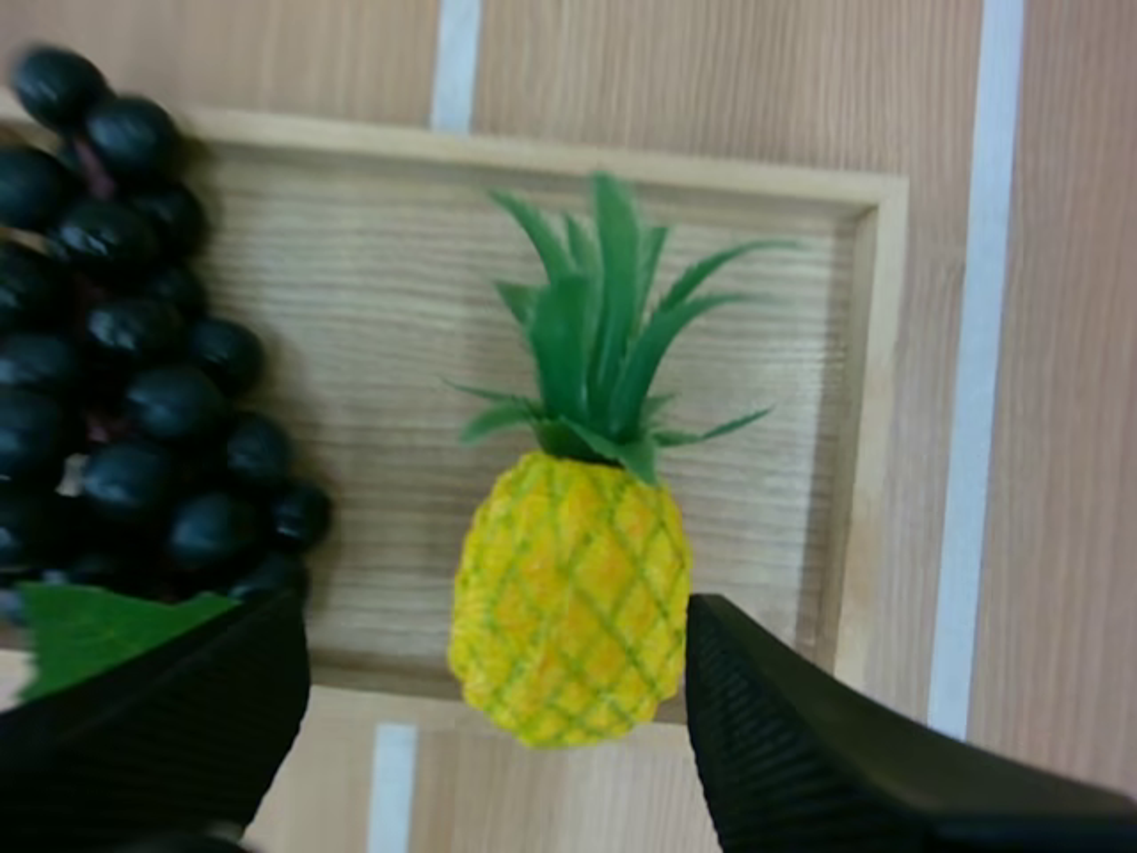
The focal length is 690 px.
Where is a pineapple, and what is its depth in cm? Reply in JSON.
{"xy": [569, 594], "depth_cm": 14.2}
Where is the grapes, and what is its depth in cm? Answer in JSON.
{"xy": [135, 382], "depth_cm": 16.2}
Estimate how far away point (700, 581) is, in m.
0.20
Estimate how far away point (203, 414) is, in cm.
16.5
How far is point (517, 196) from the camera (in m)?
0.20
